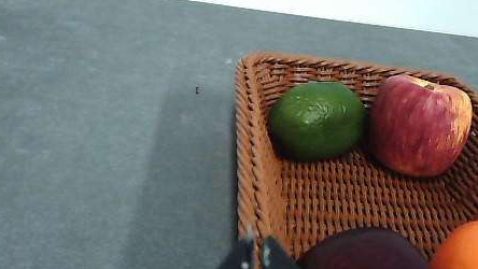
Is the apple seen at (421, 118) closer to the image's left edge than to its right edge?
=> No.
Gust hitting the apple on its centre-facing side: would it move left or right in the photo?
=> Right.
